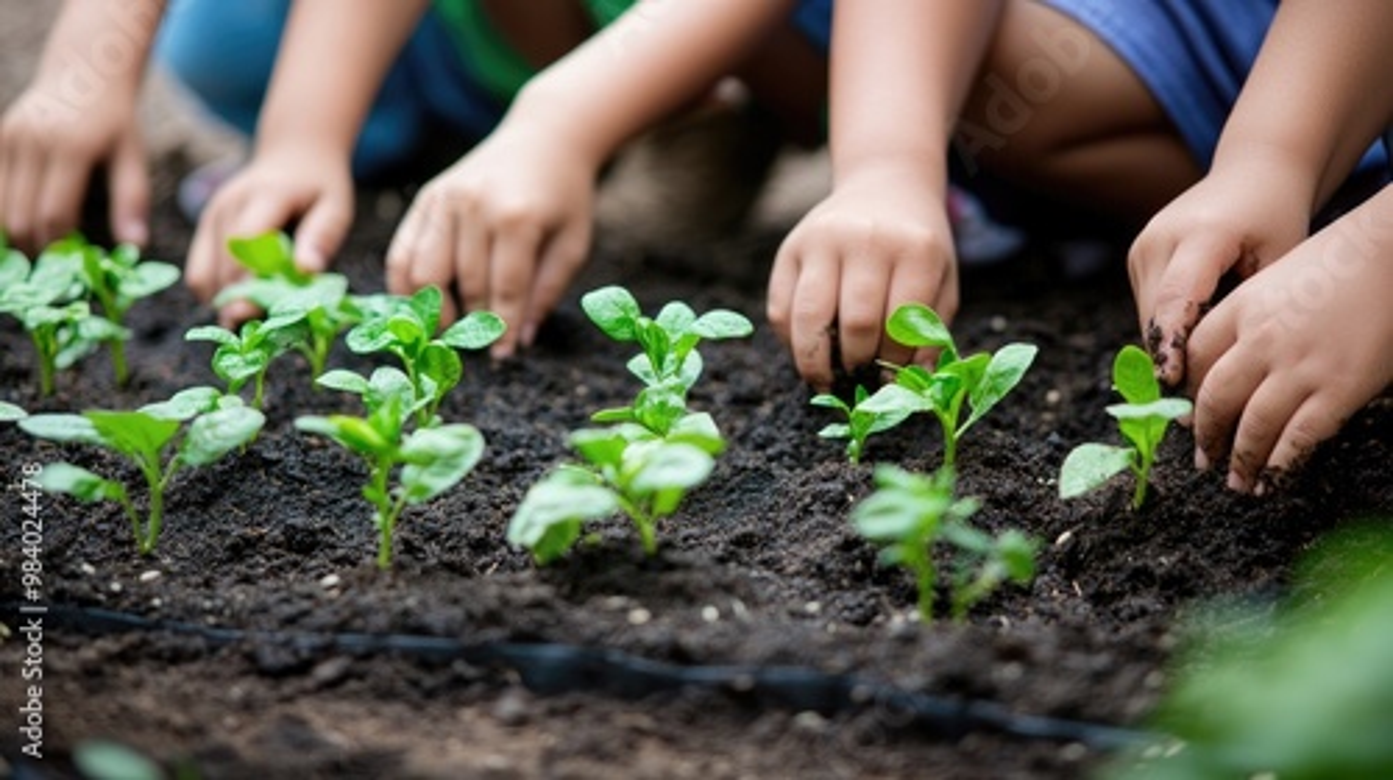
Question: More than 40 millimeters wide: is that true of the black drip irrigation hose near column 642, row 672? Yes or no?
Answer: no

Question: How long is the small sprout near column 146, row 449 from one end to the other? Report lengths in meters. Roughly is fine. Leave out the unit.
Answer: 0.12

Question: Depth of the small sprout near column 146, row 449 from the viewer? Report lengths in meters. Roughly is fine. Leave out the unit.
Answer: 1.34

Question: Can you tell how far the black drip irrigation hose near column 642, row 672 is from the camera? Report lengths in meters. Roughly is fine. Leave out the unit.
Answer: 1.19

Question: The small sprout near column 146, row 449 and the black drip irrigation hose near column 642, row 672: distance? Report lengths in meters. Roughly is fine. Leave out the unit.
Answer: 0.32

